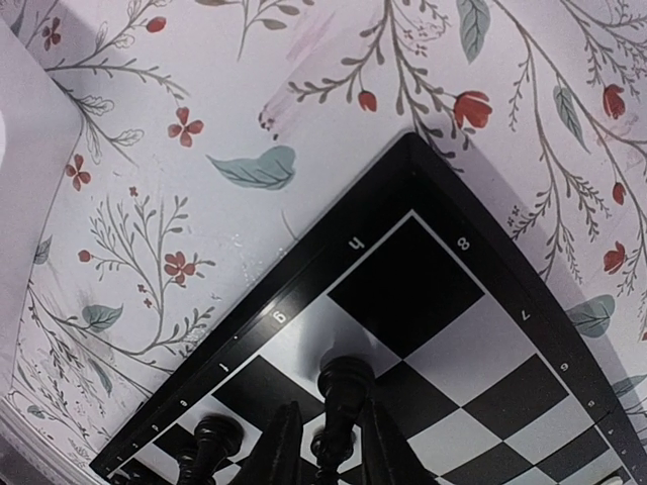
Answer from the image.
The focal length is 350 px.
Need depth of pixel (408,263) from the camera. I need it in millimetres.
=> Roughly 88 mm from the viewpoint.
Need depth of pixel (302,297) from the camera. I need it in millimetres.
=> Roughly 95 mm from the viewpoint.
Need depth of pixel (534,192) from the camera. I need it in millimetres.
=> Roughly 93 mm from the viewpoint.
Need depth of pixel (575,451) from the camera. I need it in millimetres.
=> Roughly 107 mm from the viewpoint.
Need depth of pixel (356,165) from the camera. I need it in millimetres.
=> Roughly 98 mm from the viewpoint.
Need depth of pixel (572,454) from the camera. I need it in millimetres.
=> Roughly 108 mm from the viewpoint.
